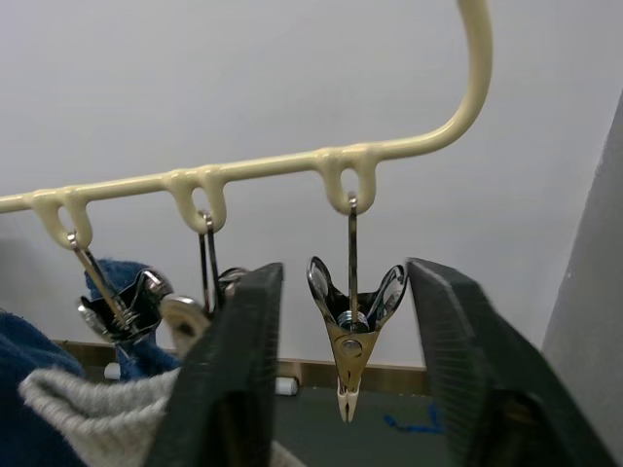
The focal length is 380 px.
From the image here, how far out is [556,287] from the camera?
82.7 cm

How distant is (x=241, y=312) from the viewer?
0.243 ft

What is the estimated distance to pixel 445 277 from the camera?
0.277ft

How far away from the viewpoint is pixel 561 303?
31.12 inches

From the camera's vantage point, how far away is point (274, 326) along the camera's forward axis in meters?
0.082

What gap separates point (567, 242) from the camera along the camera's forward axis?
0.775 m

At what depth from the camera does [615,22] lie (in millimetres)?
592

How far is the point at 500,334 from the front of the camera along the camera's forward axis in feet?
0.226

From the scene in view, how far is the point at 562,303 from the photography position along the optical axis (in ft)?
2.583
